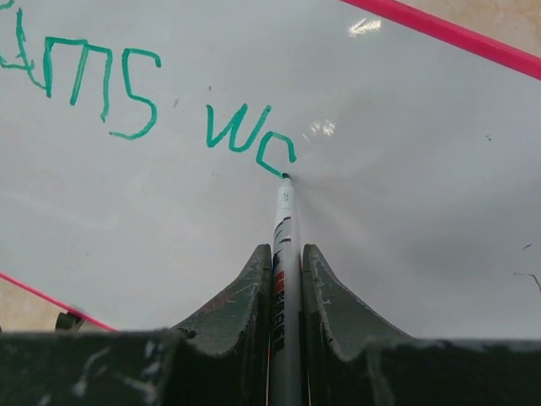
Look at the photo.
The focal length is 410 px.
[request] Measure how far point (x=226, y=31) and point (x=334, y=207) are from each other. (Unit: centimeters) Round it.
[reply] 9 cm
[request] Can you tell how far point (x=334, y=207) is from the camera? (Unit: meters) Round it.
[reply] 0.19 m
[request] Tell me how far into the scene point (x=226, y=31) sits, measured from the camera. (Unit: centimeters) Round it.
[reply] 17 cm
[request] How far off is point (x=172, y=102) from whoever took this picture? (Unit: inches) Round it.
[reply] 8 in
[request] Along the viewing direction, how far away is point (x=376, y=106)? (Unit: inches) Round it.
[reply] 6 in
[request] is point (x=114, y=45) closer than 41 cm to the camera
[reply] Yes
